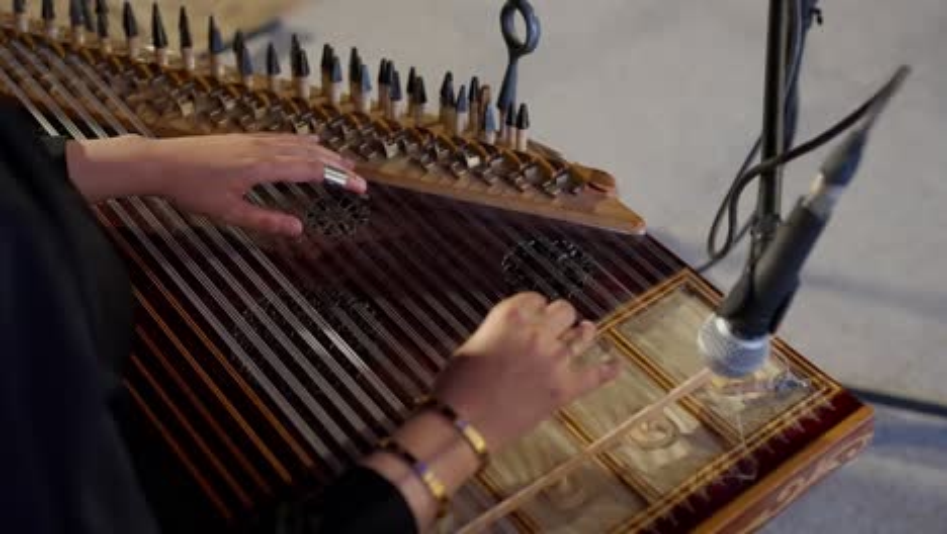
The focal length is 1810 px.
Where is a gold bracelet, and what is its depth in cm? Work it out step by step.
Pixel: (419, 474)
Opposite edges: (387, 437), (448, 506)
Apparent size = sqrt((448 - 387)^2 + (506 - 437)^2) = 92 px
Real size: about 5.7 cm
Depth = focal length * real size / apparent size = 1810 * 5.7 / 92 = 112.1 cm
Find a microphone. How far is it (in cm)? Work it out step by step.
Pixel: (784, 261)
Opposite edges: (715, 371), (901, 71)
Apparent size = sqrt((901 - 715)^2 + (371 - 71)^2) = 353 px
Real size: about 20.6 cm
Depth = focal length * real size / apparent size = 1810 * 20.6 / 353 = 105.6 cm
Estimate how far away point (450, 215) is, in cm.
137.3
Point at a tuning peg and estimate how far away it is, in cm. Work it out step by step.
Pixel: (185, 39)
Opposite edges: (181, 7), (189, 71)
Apparent size = sqrt((189 - 181)^2 + (71 - 7)^2) = 64 px
Real size: about 5.2 cm
Depth = focal length * real size / apparent size = 1810 * 5.2 / 64 = 147.1 cm
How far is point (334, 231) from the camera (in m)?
1.359
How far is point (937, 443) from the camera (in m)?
1.563
